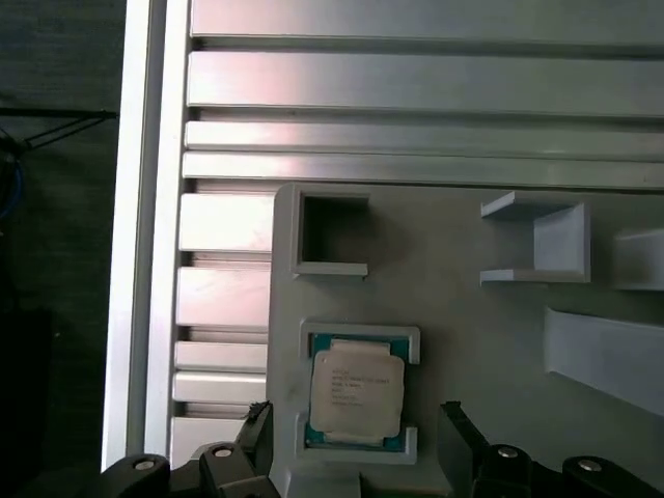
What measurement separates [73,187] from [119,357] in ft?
3.49

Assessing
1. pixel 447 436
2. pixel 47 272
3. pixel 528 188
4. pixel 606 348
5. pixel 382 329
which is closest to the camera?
pixel 447 436

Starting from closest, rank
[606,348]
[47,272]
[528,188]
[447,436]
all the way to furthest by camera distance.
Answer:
[447,436], [606,348], [528,188], [47,272]

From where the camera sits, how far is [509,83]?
22.2 centimetres

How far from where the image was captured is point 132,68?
0.23 metres

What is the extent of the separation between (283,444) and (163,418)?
0.07 m

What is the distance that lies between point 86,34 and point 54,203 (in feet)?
1.56

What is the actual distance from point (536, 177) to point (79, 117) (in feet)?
3.39

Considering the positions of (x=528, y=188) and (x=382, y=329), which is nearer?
(x=382, y=329)

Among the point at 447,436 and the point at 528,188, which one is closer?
the point at 447,436

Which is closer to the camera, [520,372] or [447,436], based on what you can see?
[447,436]

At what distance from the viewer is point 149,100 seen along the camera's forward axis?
227 mm

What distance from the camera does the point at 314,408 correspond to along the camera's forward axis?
0.19 m

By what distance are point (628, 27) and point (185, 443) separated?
327 mm

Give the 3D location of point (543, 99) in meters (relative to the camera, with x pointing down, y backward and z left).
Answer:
(-0.084, -0.221, -0.116)

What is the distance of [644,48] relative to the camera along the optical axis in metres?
0.22

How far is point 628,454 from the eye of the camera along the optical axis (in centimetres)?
20.5

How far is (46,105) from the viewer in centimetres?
111.2

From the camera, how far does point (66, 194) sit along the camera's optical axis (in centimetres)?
108.5

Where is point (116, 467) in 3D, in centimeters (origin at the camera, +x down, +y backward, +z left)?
(5.2, -9.8, 5.2)

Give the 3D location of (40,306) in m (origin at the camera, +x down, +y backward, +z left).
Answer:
(0.139, -1.062, 0.753)

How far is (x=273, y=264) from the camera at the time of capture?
0.700 feet

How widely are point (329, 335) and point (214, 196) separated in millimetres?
97
